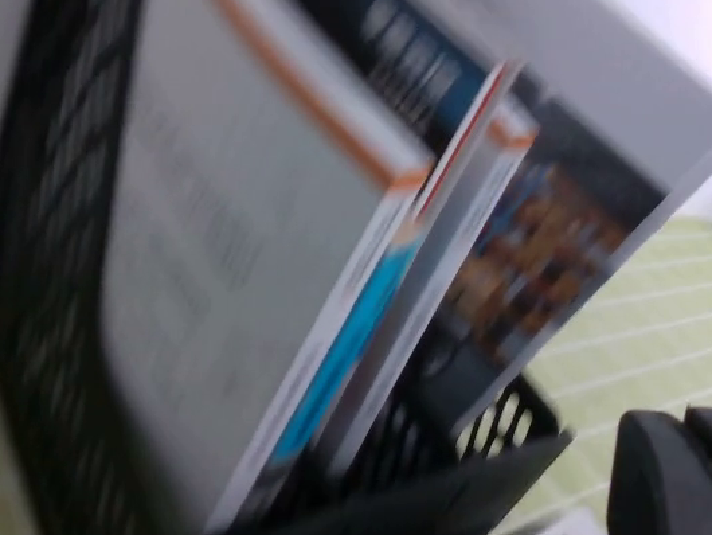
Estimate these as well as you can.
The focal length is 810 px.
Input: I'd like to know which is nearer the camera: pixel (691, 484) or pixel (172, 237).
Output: pixel (691, 484)
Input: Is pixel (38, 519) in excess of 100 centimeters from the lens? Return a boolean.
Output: False
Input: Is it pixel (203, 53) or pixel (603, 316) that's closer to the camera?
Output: pixel (203, 53)
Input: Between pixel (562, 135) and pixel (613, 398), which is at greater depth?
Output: pixel (613, 398)
